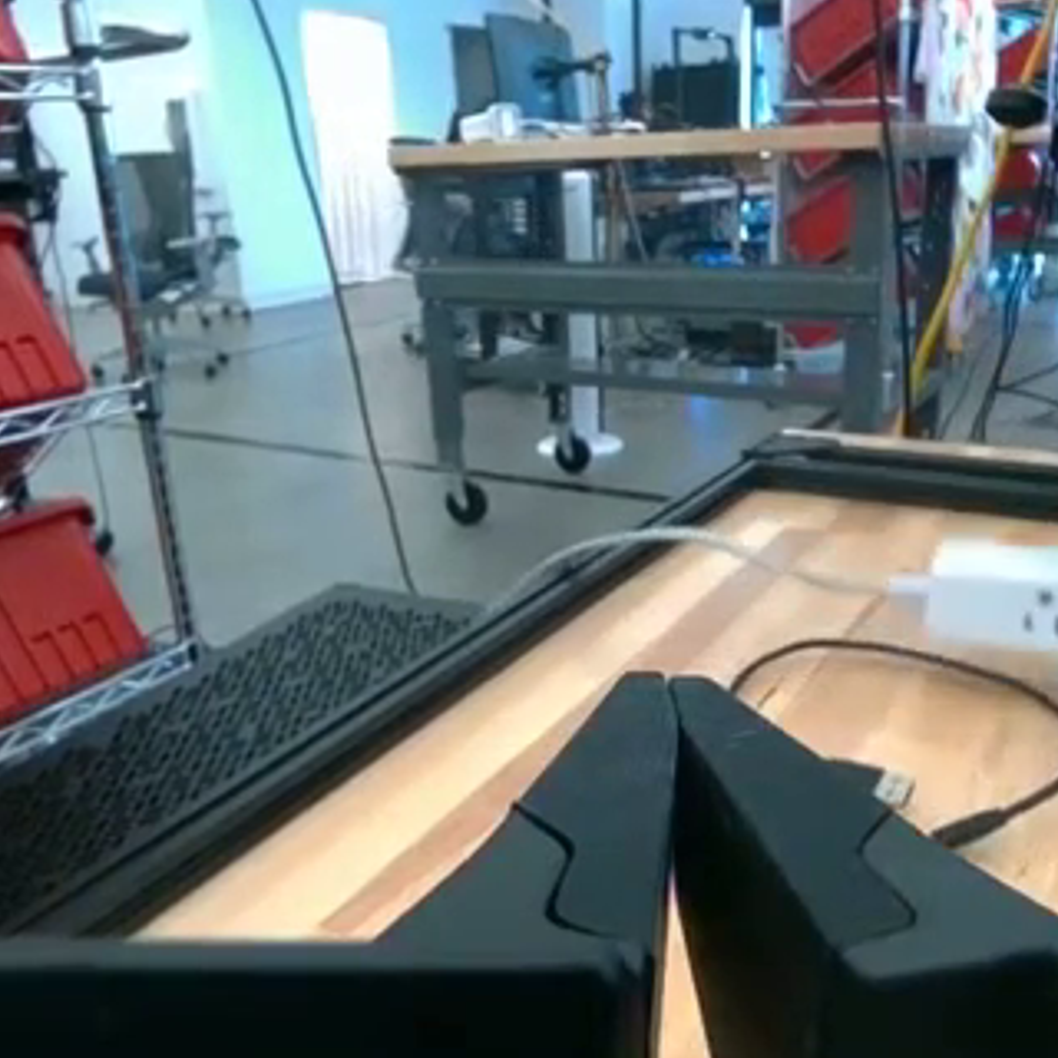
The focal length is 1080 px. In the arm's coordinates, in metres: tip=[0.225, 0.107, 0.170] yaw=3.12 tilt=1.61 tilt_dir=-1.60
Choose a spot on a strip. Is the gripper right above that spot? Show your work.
Strip: at (1053, 600)
Going straight down, the gripper lands: below the picture
Offset right in the picture ≈ 0.193 m
Offset up in the picture ≈ 0.350 m
Picture right, in the arm's axes = (cos(yaw), sin(yaw)) = (cos(3.12), sin(3.12)) = (-1.000, 0.022)
Picture up, in the arm's axes = (-sin(yaw), cos(yaw)) = (-0.022, -1.000)
Move = offset right × picture right + offset up × picture up = 0.193 × (-1.000, 0.022) + 0.350 × (-0.022, -1.000) = (-0.201, -0.346) m
New position = tip + move = (0.225, 0.107) + (-0.201, -0.346) = (0.024, -0.239) m
Length of the move = √((-0.201)² + (-0.346)²) = 0.400 m
Lined up (within 0.02 m)? 0.400 ≥ 0.02, so no
